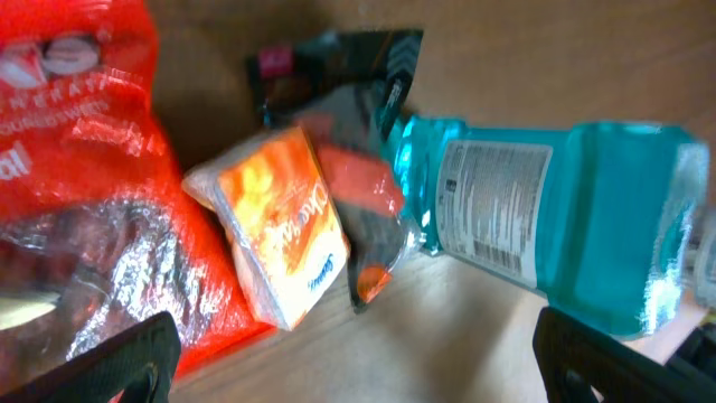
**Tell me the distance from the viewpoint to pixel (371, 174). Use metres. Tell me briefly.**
Depth: 0.171 metres.

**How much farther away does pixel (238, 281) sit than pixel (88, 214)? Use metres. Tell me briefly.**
Approximately 0.041 metres.

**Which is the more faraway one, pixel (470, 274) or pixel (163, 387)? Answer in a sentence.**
Pixel (470, 274) is farther.

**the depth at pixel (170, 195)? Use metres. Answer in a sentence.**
That's 0.131 metres.

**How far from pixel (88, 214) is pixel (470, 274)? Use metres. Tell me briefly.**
About 0.238 metres apart.

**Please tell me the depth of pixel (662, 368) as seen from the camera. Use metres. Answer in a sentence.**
It's about 0.066 metres away.

